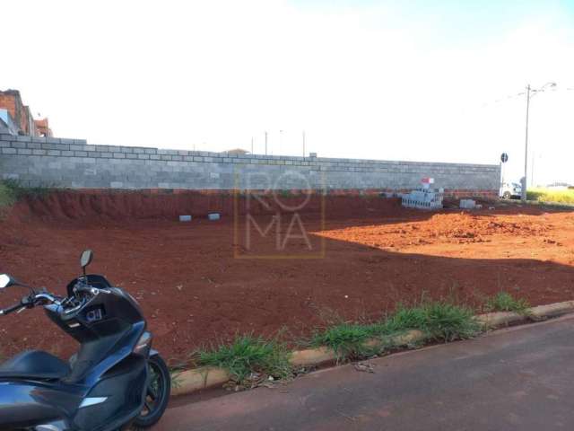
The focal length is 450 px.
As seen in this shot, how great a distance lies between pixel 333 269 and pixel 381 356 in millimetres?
2347

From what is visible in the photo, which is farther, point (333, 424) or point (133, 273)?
point (133, 273)

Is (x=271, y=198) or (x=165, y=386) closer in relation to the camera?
(x=165, y=386)

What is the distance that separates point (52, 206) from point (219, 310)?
8060 millimetres

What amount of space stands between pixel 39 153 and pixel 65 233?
146 inches

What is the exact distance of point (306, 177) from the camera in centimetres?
1586

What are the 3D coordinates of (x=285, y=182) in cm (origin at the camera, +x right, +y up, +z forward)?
(-5, 111, 1543)

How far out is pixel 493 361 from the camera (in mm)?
4266

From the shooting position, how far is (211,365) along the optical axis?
12.5 ft

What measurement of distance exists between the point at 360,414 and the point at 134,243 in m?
6.04

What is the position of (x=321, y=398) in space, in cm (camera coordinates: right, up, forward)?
(27, -141, 351)

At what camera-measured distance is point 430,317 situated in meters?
4.91

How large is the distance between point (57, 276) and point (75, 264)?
67 centimetres

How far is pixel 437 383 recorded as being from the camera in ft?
12.3

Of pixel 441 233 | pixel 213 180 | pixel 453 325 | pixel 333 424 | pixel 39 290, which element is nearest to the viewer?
pixel 39 290

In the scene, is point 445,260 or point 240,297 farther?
point 445,260

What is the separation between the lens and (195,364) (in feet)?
12.6

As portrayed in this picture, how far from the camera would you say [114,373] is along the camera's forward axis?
269 centimetres

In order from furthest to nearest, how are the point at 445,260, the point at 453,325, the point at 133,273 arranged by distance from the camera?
1. the point at 445,260
2. the point at 133,273
3. the point at 453,325

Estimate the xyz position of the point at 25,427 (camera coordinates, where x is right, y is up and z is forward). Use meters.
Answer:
(-1.27, -1.03, 2.21)

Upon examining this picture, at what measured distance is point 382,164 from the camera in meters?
17.6

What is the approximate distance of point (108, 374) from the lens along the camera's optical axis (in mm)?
2666

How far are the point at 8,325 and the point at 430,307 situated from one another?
418cm
